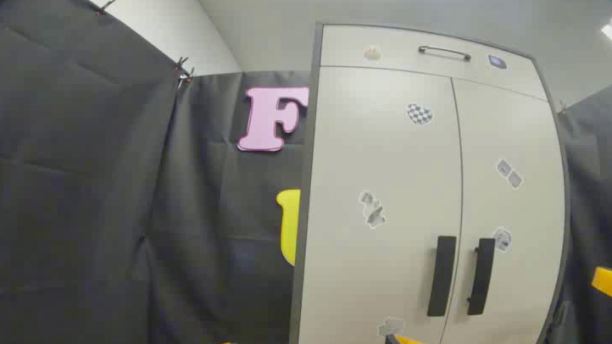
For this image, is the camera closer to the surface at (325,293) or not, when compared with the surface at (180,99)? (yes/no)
yes
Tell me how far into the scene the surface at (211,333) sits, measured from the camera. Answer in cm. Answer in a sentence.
Looking through the camera, the surface at (211,333) is about 85 centimetres away.
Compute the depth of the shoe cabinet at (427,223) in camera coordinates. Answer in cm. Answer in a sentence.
The photo places the shoe cabinet at (427,223) at a depth of 41 centimetres.
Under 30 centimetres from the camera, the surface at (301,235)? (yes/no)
no
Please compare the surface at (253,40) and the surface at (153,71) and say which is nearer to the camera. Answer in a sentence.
Measured from the camera, the closer of the surface at (253,40) and the surface at (153,71) is the surface at (153,71).
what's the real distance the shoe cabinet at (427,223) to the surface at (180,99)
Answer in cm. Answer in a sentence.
The straight-line distance between the shoe cabinet at (427,223) and the surface at (180,99) is 116 centimetres.
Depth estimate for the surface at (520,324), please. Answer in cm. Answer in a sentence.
The surface at (520,324) has a depth from the camera of 32 centimetres.
